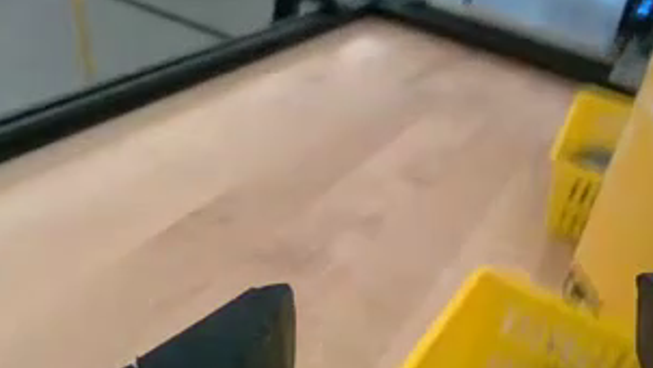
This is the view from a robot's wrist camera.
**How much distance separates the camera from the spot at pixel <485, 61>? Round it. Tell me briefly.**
Close to 29 inches.

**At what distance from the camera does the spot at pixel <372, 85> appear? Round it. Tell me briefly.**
Roughly 25 inches.

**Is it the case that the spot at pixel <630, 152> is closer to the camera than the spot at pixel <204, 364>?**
No.

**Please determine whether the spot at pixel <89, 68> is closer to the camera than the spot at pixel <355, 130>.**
No.

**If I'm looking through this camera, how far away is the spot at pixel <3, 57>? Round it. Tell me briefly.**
Somewhere near 101 inches.

